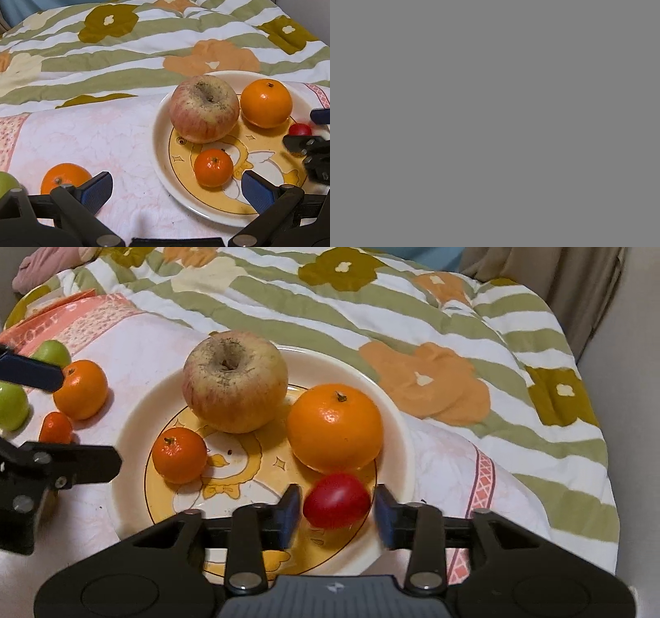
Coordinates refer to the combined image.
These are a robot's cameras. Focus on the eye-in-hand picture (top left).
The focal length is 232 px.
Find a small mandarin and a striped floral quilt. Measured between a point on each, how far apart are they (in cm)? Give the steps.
Small mandarin: at (213, 167), depth ≈ 20.3 cm
Striped floral quilt: at (119, 56), depth ≈ 70.1 cm
Difference in the image plane ≈ 33.3 cm
Depth difference = 70.1 - 20.3 = 49.8 cm
Distance = √(difference in the image plane² + depth difference²) = √(33.3² + 49.8²) = 59.9 cm
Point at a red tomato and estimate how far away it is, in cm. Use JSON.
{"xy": [299, 129], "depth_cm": 22.7}
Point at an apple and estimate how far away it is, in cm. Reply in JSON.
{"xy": [204, 109], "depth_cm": 21.0}
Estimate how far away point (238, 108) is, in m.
0.23
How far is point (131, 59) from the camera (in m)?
0.69
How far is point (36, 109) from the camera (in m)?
0.61
